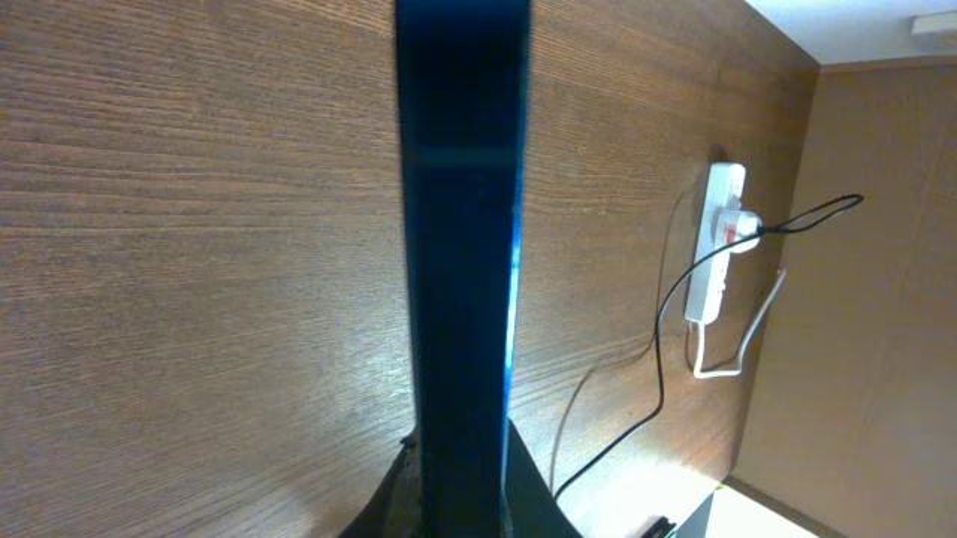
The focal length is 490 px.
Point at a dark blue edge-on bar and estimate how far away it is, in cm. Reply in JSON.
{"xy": [459, 38], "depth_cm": 4.1}
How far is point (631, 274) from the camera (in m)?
0.519
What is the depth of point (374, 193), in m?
0.284
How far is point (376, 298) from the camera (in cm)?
30.0
